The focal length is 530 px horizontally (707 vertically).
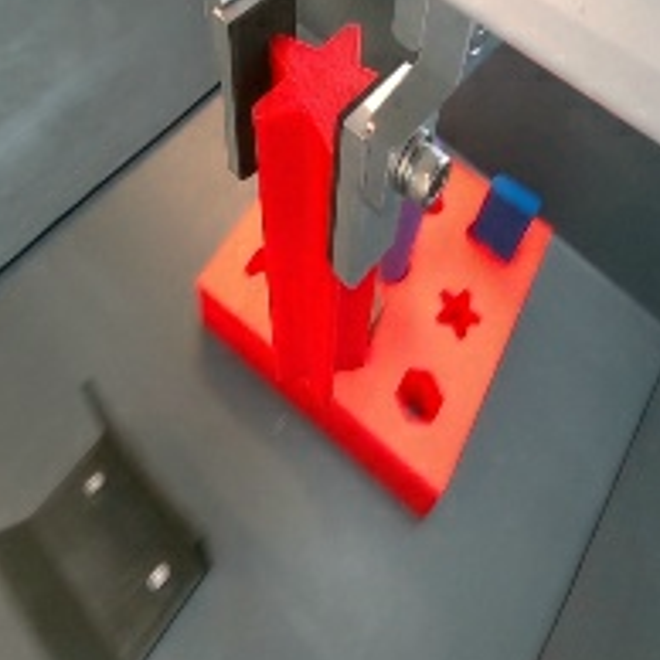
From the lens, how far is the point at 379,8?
579 millimetres

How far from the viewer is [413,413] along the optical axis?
45.3 cm

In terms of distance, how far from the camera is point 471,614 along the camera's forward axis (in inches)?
16.29

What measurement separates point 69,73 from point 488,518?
487 millimetres

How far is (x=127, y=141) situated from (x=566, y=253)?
457mm

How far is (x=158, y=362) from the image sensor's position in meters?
0.46

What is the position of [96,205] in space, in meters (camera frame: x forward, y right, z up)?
(0.508, -0.233, 0.093)

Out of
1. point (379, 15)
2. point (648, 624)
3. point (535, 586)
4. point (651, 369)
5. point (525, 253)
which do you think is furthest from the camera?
point (379, 15)

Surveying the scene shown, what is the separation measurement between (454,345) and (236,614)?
230mm

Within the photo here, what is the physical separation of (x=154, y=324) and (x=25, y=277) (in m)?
0.13

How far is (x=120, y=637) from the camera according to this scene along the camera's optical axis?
0.37m

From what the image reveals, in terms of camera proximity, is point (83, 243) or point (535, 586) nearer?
point (535, 586)

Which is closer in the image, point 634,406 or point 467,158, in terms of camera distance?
point 634,406

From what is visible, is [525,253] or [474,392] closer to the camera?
[474,392]

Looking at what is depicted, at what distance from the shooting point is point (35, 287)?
0.47 metres

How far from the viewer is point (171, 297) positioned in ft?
1.58

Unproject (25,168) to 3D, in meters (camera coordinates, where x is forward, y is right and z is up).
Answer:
(0.470, -0.286, 0.114)

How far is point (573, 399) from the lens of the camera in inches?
19.48

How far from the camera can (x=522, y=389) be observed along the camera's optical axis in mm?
492

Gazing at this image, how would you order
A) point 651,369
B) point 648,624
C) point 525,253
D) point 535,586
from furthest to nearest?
1. point 651,369
2. point 525,253
3. point 535,586
4. point 648,624

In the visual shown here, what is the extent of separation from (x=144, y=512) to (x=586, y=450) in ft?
1.22

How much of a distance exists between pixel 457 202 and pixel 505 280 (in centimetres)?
7.2

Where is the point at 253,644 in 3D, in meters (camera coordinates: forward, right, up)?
(0.384, -0.056, -0.170)
